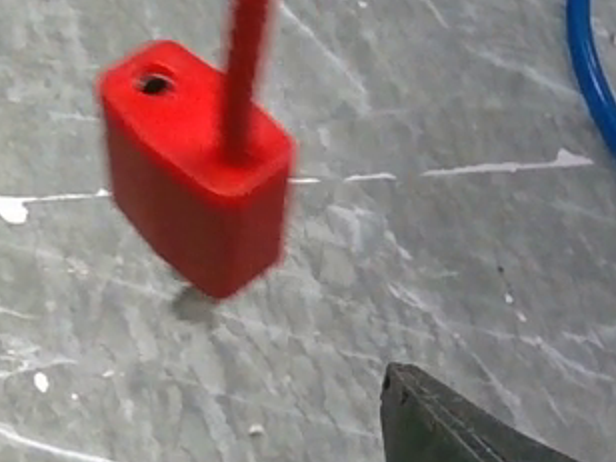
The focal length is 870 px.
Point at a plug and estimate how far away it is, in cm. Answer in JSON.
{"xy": [199, 191], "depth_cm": 12.9}
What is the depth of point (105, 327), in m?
0.38
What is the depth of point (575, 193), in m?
0.45
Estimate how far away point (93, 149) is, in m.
0.41
